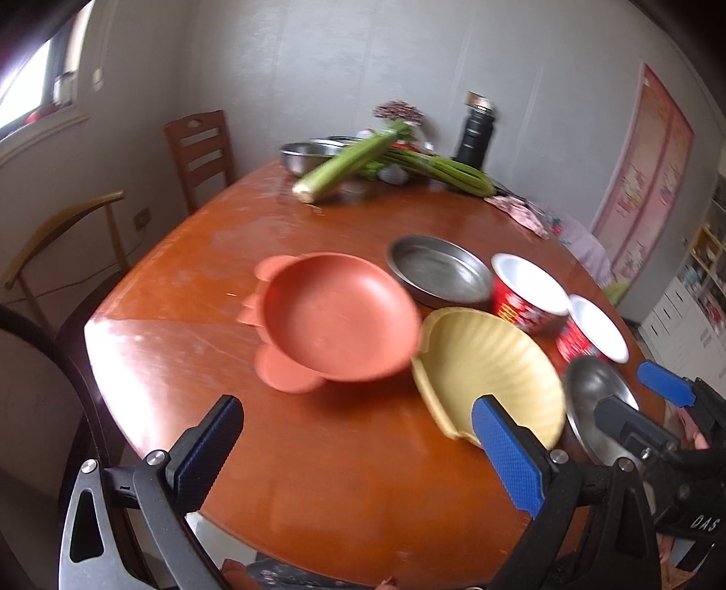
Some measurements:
1. please estimate depth for the spot at pixel x=198, y=513
Depth: 0.118m.
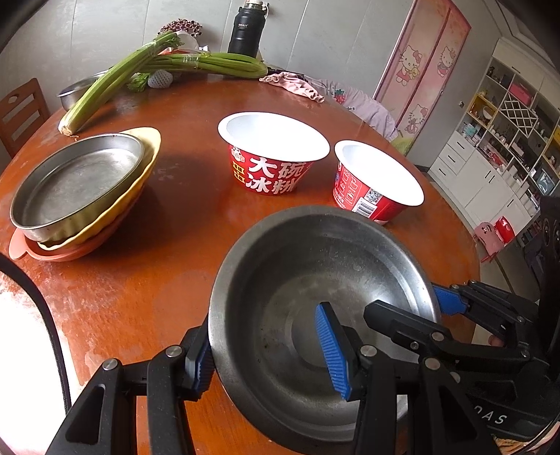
2. please estimate depth for the spot at pixel x=110, y=356
Depth: 0.091m.
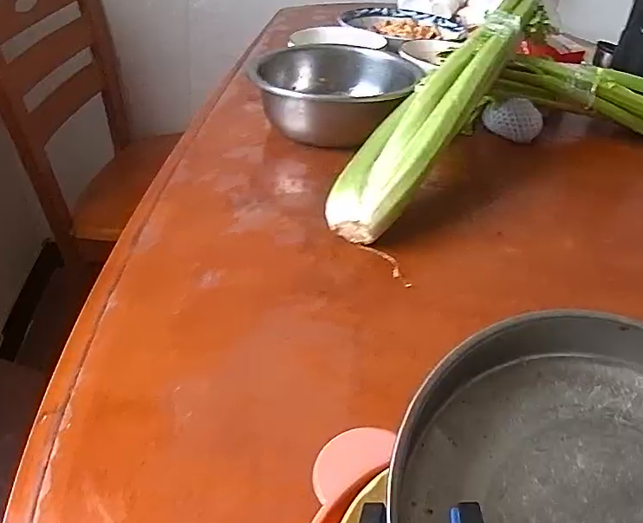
3. please estimate depth for the spot at pixel x=61, y=408
Depth: 0.274m.
